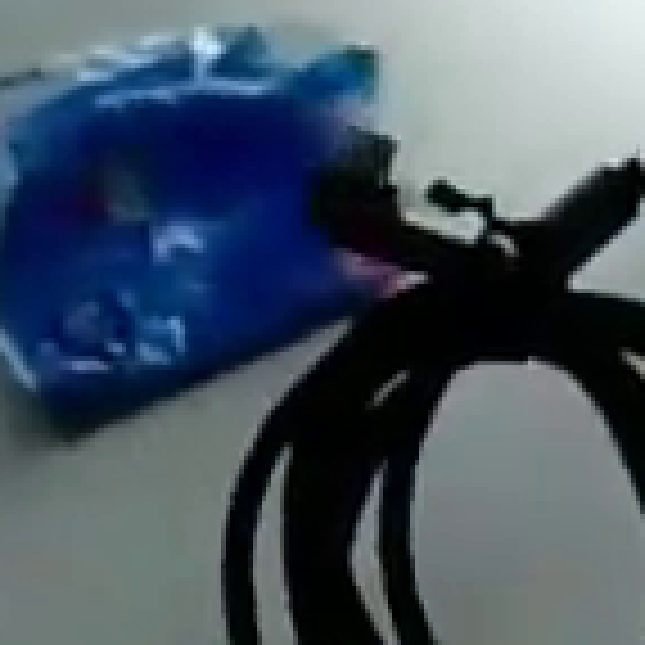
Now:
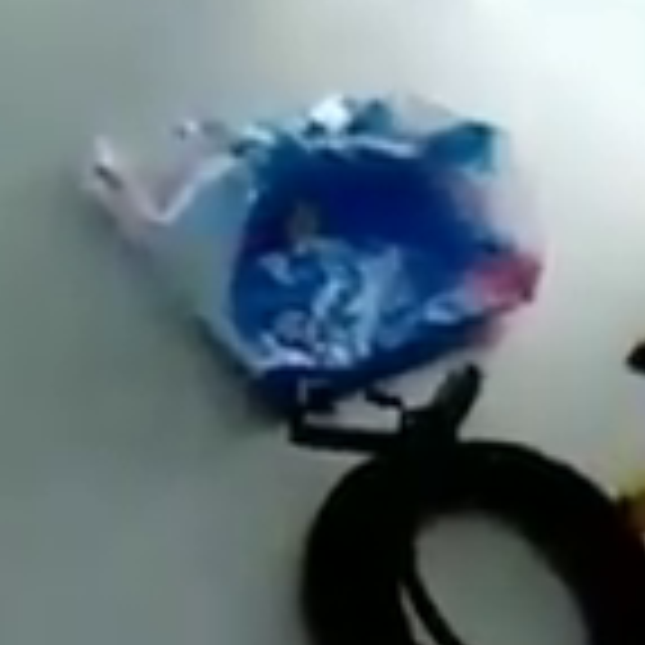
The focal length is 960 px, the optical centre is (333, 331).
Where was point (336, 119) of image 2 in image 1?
[205, 54]
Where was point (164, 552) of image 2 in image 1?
out of view
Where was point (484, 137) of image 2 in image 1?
[369, 63]
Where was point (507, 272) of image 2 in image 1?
hidden
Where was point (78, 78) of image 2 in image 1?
out of view
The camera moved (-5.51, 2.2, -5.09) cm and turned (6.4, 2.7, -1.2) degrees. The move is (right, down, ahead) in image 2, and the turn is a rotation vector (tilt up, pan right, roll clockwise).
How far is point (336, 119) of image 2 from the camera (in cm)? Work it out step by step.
Same point in image 1: (205, 54)
Lens distortion: too large to triangulate
Depth ≈ 35.8 cm
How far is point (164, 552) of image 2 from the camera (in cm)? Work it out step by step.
Same point in image 1: out of view, so can't triangulate
Depth ≈ 21.2 cm
